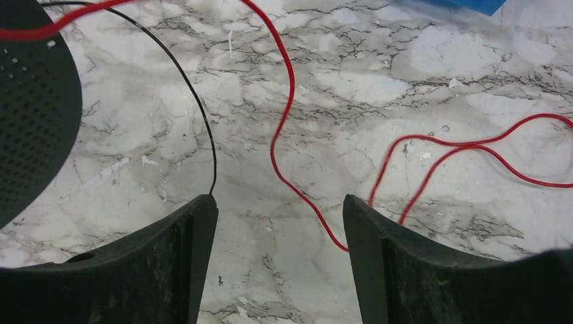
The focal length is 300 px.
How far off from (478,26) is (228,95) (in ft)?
0.705

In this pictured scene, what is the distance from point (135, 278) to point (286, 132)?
195 mm

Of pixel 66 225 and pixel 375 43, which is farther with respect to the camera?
pixel 66 225

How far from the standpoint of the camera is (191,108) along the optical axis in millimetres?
272

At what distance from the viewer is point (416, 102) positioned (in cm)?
24.0

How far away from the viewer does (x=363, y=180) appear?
0.803 feet

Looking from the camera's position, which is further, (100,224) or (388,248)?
(100,224)

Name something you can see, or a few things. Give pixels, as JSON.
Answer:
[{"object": "slack red cable", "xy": [284, 115]}, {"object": "black cable", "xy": [201, 108]}]

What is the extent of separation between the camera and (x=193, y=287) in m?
0.115

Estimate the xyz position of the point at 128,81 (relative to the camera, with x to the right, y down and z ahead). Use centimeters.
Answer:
(-15.2, -7.8, 28.3)

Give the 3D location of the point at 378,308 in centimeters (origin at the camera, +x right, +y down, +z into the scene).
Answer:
(2.8, 4.5, 9.1)

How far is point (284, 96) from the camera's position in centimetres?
25.8

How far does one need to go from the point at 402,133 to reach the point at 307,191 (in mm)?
92

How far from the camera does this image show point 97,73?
0.948 feet

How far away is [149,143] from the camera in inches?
10.92

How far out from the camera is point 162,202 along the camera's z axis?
0.897 ft

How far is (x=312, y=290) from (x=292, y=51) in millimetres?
207

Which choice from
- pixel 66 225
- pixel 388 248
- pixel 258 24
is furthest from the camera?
pixel 66 225
